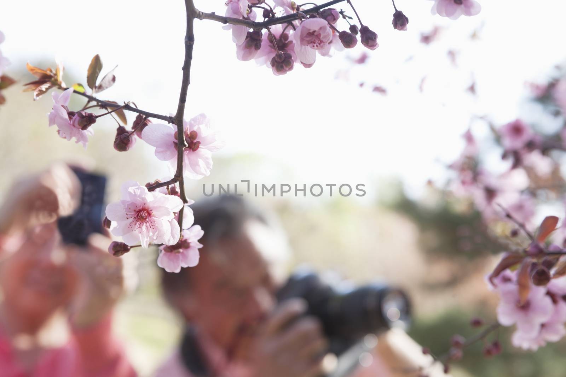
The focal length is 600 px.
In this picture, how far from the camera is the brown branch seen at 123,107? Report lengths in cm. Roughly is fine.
About 27 centimeters from the camera.

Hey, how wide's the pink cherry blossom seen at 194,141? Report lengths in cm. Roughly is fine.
Just about 4 centimeters.

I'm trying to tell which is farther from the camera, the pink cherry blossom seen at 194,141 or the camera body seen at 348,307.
The camera body is farther.

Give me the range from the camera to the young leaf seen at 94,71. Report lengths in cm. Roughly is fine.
It's about 29 centimeters away.

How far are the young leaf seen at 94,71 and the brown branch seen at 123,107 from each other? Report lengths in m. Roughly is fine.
About 0.03 meters, straight-line.

